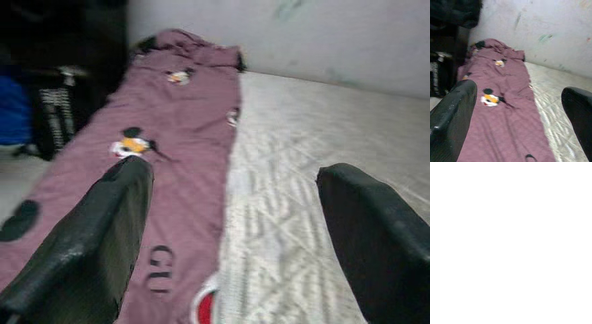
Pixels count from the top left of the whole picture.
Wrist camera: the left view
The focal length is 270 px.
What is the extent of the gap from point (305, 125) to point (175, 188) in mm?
563

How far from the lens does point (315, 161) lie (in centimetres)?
79.2

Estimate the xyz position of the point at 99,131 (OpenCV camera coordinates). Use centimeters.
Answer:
(-32.2, -7.6, 75.6)

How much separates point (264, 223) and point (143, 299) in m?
0.308

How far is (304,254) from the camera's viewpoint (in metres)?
0.537

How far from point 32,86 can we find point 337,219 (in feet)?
4.208

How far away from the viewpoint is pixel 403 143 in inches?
37.22

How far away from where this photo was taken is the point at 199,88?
3.306ft

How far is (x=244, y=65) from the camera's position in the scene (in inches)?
50.47

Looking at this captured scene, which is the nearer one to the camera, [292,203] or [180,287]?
[180,287]

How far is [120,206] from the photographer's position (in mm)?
68

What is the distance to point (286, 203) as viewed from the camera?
0.642 m

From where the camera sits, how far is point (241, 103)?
1027 millimetres

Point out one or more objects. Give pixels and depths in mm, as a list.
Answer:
- blanket [180, 135]: 750 mm

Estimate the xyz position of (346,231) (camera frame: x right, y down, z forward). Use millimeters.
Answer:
(40, 22, 83)

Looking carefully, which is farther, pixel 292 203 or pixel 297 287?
pixel 292 203

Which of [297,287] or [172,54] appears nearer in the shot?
[297,287]

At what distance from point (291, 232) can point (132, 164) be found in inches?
21.42
